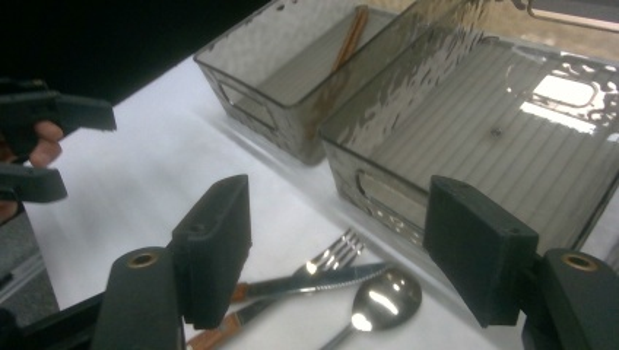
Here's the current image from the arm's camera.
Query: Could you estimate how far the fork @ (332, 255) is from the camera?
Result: about 24.0 centimeters
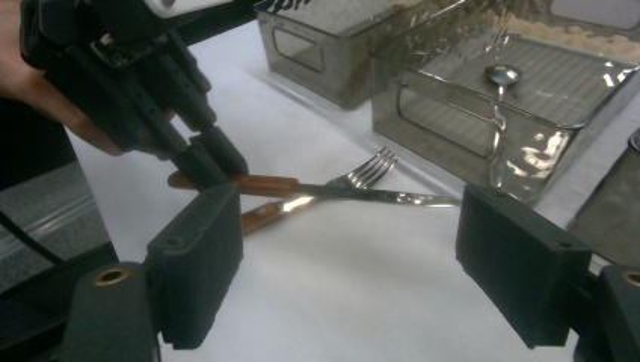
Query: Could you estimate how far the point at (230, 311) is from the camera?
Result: about 20.5 centimeters
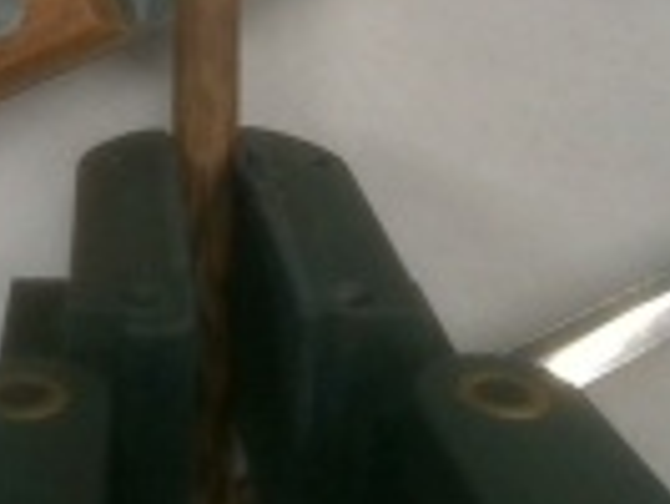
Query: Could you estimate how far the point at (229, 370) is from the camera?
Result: about 9.1 centimeters
